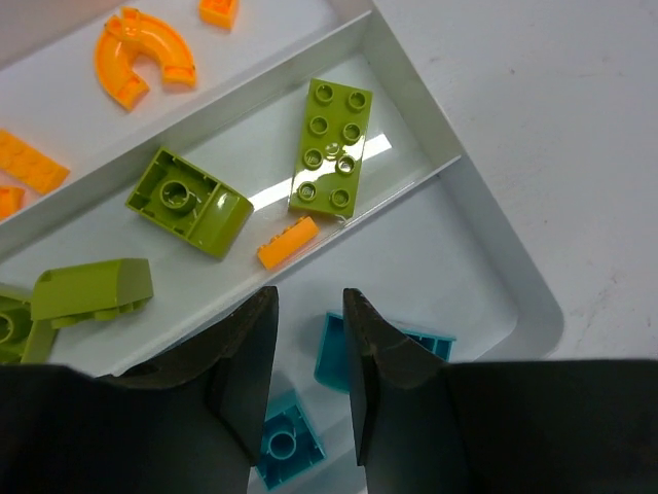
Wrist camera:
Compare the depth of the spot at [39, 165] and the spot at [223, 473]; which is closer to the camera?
spot at [223, 473]
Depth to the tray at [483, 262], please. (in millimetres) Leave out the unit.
224
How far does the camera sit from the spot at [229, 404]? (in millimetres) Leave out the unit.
80
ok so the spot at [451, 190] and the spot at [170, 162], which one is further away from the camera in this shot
spot at [451, 190]
